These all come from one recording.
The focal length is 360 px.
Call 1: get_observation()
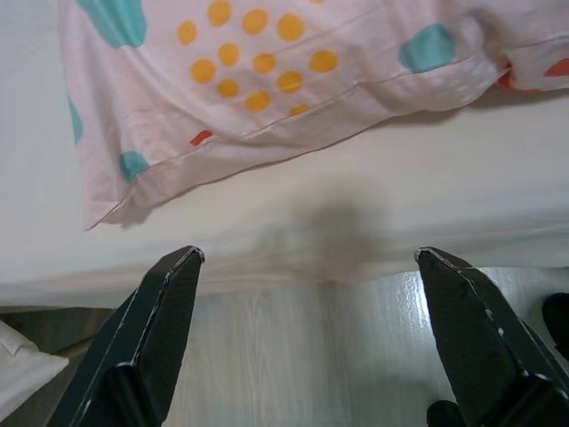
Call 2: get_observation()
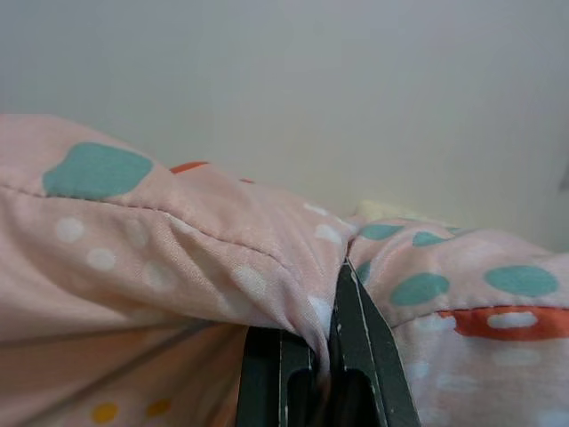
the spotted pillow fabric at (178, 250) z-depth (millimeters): 72
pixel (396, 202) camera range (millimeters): 912
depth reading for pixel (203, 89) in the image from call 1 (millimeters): 193
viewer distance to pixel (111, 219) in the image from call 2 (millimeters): 74
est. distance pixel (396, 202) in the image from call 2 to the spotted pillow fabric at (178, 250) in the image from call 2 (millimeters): 891
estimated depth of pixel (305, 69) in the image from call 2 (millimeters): 813
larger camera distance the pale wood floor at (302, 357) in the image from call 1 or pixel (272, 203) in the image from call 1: pale wood floor at (302, 357) in the image from call 1
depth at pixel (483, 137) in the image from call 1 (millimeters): 245
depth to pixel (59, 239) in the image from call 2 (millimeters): 74
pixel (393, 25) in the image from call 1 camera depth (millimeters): 167
